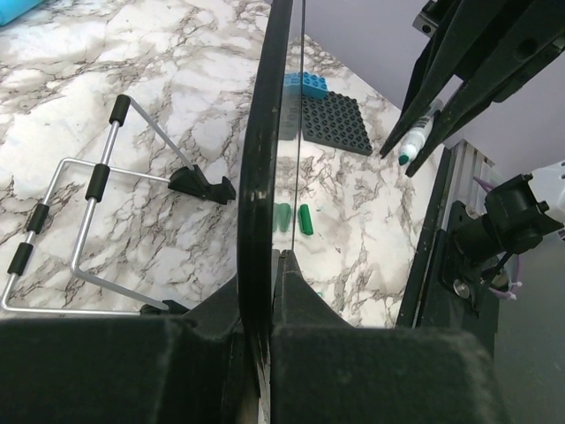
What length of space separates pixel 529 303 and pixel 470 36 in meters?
0.565

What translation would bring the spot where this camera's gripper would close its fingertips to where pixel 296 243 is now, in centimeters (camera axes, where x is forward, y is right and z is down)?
(27.7, 2.0, 1.5)

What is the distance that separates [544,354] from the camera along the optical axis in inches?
20.58

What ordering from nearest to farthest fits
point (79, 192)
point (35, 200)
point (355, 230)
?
point (35, 200)
point (79, 192)
point (355, 230)

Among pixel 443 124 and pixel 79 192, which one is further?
pixel 79 192

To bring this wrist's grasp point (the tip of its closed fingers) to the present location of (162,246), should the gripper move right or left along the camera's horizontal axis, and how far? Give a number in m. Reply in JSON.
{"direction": "left", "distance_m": 0.117}

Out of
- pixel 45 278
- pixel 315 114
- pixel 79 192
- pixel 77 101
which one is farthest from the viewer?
pixel 315 114

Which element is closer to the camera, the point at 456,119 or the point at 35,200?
the point at 456,119

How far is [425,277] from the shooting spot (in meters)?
0.498

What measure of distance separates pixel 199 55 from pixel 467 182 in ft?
1.779

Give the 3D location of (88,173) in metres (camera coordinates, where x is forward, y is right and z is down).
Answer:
(0.353, -0.202, -0.044)

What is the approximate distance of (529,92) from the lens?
0.641m

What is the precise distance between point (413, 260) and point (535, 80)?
42.7cm

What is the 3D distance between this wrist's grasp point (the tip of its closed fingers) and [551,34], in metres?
0.161

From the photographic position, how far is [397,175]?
0.595 metres

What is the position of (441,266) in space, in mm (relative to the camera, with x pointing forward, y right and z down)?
(518, 236, 75)

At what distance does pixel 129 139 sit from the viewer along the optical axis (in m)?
0.395

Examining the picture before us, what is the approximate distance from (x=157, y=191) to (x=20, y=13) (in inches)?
10.90

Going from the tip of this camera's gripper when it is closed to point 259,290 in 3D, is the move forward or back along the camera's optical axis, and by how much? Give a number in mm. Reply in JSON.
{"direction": "back", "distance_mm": 73}

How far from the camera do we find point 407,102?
0.215 meters

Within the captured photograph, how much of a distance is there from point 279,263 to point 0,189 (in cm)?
31.7

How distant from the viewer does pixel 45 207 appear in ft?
1.012

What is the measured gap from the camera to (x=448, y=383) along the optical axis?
3.1cm

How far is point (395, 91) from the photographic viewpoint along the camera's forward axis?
2.459 feet

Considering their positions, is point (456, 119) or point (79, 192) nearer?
point (456, 119)

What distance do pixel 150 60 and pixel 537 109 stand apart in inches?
27.26

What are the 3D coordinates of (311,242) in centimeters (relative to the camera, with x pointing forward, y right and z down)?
(43.7, 3.3, 3.3)
